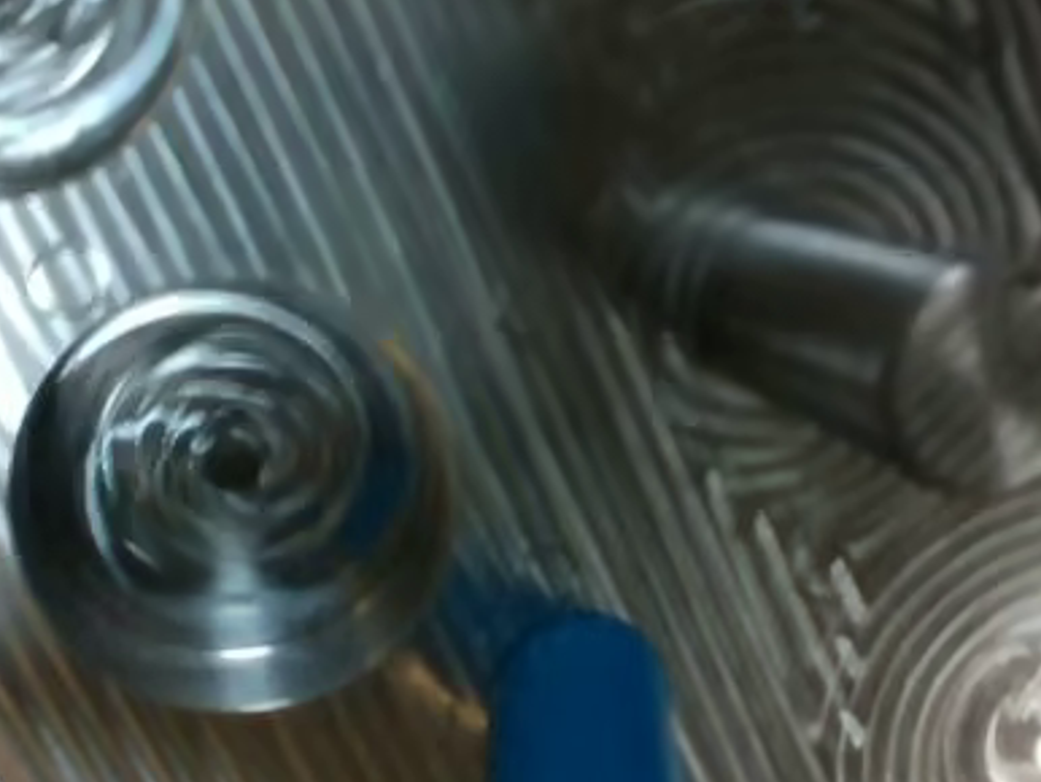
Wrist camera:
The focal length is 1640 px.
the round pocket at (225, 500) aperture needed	4.0 centimeters
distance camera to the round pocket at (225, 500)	15.7 centimeters
